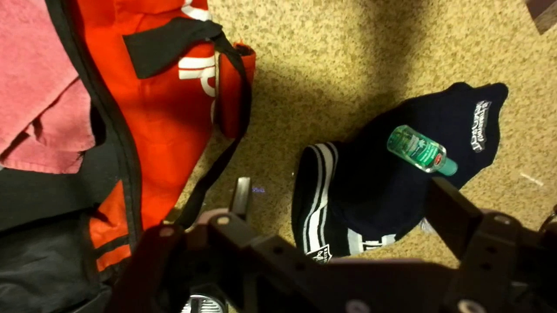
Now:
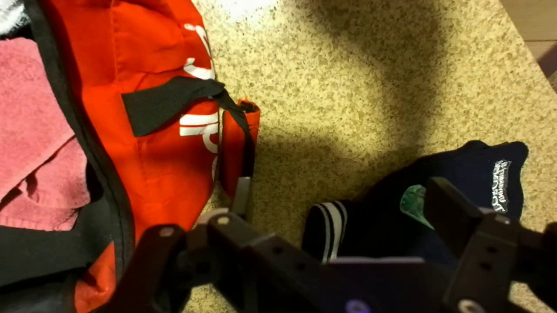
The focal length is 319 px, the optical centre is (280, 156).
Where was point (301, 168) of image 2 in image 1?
[295, 111]
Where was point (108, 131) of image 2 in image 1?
[111, 73]
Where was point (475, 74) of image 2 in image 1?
[465, 15]
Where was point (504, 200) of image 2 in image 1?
[482, 139]
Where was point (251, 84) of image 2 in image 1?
[246, 26]
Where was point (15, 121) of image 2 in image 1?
[15, 65]
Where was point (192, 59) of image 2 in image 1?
[189, 0]
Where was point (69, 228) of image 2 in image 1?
[76, 170]
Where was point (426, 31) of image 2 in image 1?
out of view
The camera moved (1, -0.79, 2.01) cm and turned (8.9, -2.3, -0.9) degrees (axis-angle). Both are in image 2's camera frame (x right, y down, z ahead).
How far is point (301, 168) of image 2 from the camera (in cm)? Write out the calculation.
Match in image 1: (295, 111)
Lens distortion: small
With the camera's turn undone = (295, 111) rotated by (-8.9, 2.3, 0.9) degrees = (308, 161)
Parallax in x = 308 - 301 = 7 px, too small to triangulate
Depth ≈ 39.5 cm
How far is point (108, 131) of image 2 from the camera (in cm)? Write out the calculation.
Match in image 1: (111, 73)
Lens distortion: small
With the camera's turn undone = (111, 73) rotated by (-8.9, 2.3, 0.9) degrees = (132, 123)
Parallax in x = 132 - 108 = 24 px
Pixels from centre = 132 - 280 = -148 px
Depth = (focal length * move right - pixels from centre * move ahead) / parallax = (319 * 1 - (-148) * 2.01) / 24 = (319 - (-297.48)) / 24 = 616.48 / 24 = 25.7 cm
